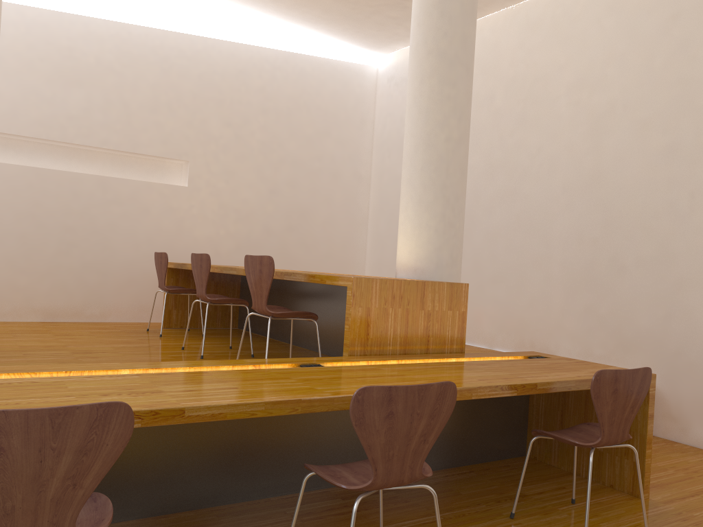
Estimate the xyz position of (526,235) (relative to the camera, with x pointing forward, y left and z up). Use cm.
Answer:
(530, -153, 25)

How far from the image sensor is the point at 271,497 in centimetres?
266

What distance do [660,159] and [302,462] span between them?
10.9 feet

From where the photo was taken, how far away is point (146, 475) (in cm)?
237

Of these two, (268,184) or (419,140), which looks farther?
(268,184)

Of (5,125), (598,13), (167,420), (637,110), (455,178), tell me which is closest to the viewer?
(167,420)

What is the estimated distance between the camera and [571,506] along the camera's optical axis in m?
2.78

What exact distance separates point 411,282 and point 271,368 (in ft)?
3.27

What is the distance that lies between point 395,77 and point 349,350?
4.93 meters

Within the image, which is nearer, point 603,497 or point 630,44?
point 603,497

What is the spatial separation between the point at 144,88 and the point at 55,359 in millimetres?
3240

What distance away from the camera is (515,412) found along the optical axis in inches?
137

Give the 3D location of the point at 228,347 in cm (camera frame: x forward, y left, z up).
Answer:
(459, 93, -63)

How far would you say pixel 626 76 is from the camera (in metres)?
4.58

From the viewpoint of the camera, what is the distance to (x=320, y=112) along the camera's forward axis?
698cm

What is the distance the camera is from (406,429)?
178 centimetres

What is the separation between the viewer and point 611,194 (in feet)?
15.2

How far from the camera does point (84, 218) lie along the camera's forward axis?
5.66m

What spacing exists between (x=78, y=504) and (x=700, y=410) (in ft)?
12.9

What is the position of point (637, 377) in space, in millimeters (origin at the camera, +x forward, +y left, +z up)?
(2441, -1147, -458)

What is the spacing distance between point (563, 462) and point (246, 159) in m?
4.49

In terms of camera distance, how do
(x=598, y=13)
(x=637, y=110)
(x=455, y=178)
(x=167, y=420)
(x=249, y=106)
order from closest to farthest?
(x=167, y=420), (x=455, y=178), (x=637, y=110), (x=598, y=13), (x=249, y=106)

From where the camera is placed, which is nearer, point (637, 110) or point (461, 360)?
point (461, 360)
